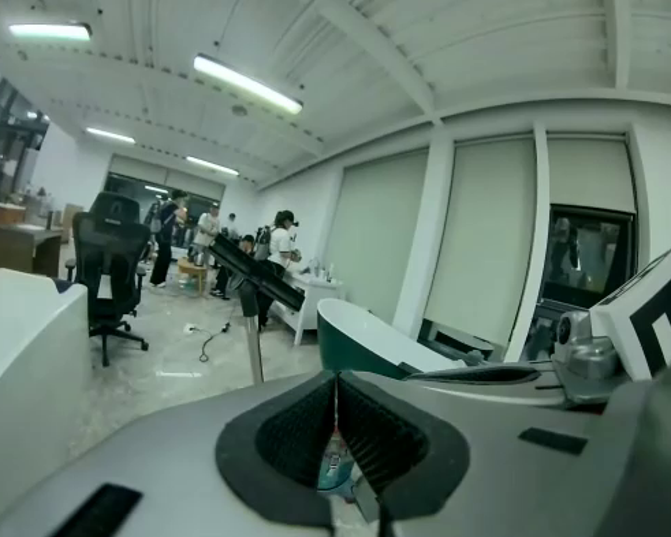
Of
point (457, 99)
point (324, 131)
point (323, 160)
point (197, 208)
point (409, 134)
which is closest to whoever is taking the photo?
point (457, 99)

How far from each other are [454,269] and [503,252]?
1.477 ft

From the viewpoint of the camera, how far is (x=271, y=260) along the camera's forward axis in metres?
2.492

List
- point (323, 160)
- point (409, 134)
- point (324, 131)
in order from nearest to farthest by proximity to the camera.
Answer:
point (409, 134) → point (324, 131) → point (323, 160)

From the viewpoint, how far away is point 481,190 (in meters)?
1.599

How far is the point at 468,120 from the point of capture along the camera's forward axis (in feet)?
5.165

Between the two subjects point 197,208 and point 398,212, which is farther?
point 197,208

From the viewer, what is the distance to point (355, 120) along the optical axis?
239.0cm

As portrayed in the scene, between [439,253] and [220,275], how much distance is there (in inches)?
129.91

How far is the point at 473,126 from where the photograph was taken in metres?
1.533

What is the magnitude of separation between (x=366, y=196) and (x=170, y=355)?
2833 millimetres

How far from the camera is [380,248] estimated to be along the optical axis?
2420mm

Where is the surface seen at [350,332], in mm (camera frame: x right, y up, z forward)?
(141, -600, 1874)

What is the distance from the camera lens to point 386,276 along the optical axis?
2296mm

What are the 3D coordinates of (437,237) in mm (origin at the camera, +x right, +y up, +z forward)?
(962, 296, 1817)

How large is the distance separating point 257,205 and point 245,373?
4.163 metres

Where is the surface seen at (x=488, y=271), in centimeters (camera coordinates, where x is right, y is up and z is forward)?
(127.2, -2.2, 149.5)

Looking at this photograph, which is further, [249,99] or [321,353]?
[249,99]

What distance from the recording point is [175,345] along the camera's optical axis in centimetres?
150.5

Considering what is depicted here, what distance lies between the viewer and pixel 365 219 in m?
2.691

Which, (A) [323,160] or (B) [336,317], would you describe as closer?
(B) [336,317]

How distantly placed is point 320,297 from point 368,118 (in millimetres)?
2330

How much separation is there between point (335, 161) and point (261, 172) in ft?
7.173
